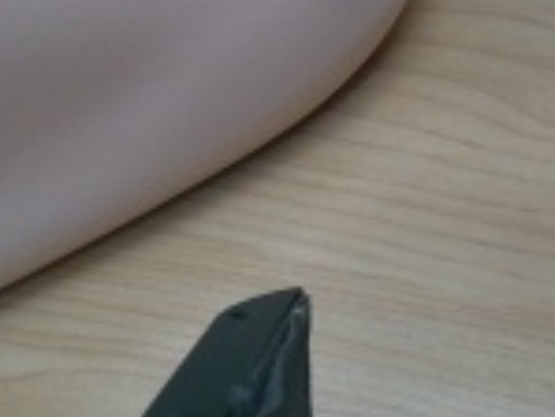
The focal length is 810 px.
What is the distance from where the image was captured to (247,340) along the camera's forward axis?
0.09 m

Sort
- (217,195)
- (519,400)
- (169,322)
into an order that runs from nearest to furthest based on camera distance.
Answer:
(519,400) < (169,322) < (217,195)

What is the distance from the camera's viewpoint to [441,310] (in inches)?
5.96

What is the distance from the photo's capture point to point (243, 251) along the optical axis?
0.18m

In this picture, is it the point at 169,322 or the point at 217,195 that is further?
the point at 217,195

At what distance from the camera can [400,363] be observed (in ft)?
0.48

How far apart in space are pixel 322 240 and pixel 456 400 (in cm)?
5.2

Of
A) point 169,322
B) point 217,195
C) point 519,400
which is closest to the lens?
point 519,400

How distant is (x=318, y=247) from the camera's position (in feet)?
0.57

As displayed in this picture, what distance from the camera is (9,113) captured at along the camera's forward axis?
0.18 m

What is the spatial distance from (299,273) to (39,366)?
59 millimetres

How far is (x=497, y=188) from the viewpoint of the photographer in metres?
0.17

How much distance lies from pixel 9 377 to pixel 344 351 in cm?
7.6

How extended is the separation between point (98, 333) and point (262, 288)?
37mm

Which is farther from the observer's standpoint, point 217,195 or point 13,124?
point 217,195

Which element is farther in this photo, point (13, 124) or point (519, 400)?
point (13, 124)

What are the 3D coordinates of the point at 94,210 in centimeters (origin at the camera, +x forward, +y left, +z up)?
(19.3, 3.9, -0.1)

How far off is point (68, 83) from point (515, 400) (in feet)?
0.36

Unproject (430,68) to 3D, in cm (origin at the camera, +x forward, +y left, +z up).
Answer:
(20.3, -3.8, 3.5)

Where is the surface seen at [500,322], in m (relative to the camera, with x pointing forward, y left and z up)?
(0.144, -0.041, -0.021)

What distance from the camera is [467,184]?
17.1cm

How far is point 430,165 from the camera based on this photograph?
17.9cm
